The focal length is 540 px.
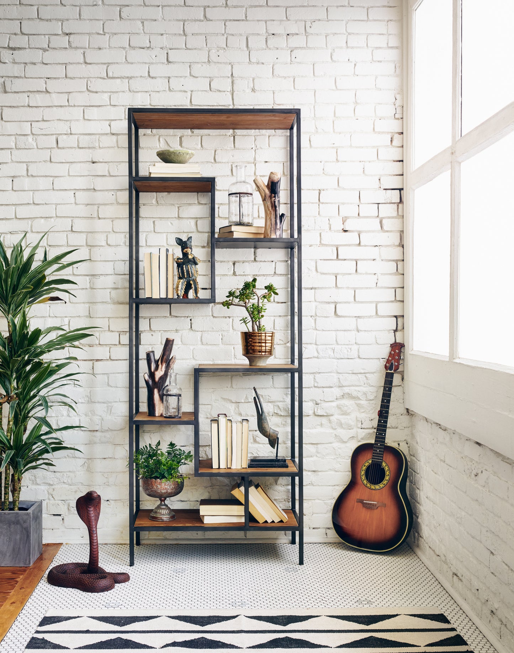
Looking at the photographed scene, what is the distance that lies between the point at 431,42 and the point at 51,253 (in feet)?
6.44

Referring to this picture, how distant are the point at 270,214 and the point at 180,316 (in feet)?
2.17

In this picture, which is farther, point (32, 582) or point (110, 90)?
point (110, 90)

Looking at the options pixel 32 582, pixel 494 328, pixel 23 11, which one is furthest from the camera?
pixel 23 11

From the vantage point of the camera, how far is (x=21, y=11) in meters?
2.56

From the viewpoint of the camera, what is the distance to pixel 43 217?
2598 mm

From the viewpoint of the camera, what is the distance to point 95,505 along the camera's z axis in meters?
2.16

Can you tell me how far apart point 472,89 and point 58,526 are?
8.46 ft

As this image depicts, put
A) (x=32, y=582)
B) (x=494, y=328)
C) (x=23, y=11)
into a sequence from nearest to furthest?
1. (x=494, y=328)
2. (x=32, y=582)
3. (x=23, y=11)

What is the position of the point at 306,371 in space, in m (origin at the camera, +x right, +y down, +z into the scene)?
(0.24, 0.22, 2.63)

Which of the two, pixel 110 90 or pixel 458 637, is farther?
pixel 110 90

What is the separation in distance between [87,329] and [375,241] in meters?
1.44

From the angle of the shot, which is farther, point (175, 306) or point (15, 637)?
point (175, 306)

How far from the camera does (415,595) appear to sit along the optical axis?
2.08 metres

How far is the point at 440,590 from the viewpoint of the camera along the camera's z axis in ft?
7.00

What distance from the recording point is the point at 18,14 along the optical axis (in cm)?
257

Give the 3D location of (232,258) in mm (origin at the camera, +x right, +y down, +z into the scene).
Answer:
(-120, -329, 2611)

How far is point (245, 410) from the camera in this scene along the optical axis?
2.63 m

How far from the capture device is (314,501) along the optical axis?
263 cm

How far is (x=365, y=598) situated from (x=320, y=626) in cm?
28

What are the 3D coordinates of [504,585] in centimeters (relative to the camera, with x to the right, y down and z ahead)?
(78, 82, 171)

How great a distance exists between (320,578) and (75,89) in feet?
8.09

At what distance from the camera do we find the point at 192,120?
2.46m
